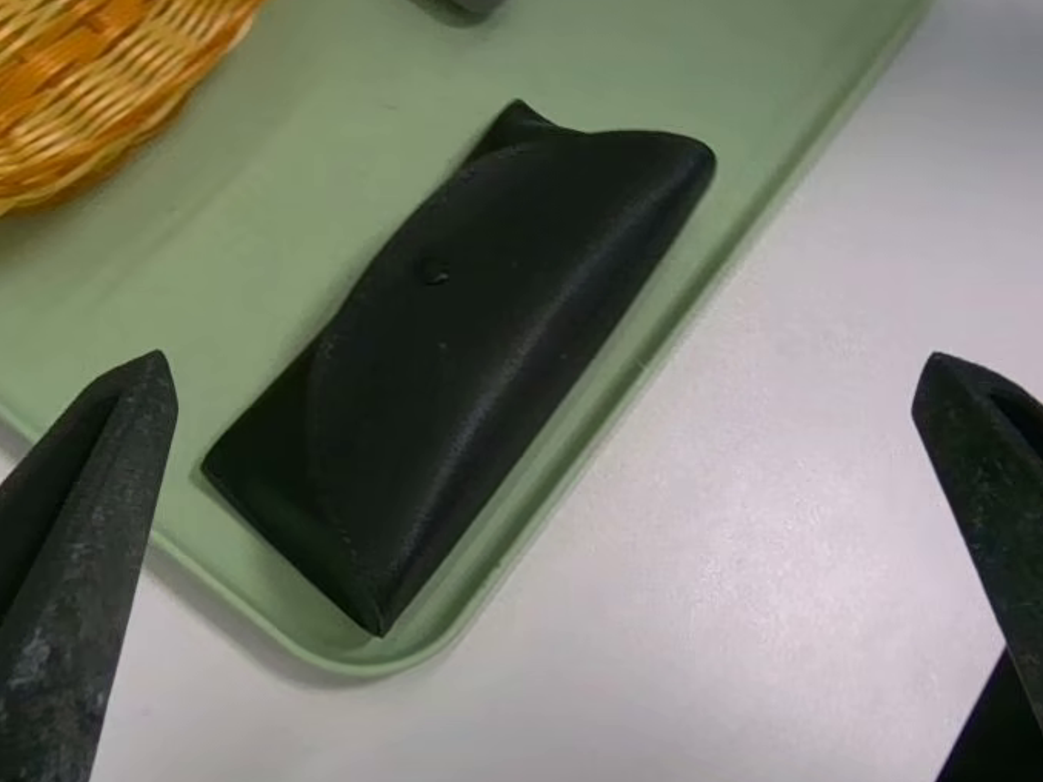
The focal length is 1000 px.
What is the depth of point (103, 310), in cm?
29.9
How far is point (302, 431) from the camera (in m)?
0.271
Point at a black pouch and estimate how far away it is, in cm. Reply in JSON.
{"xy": [360, 464], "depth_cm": 26.0}
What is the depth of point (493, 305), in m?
0.275
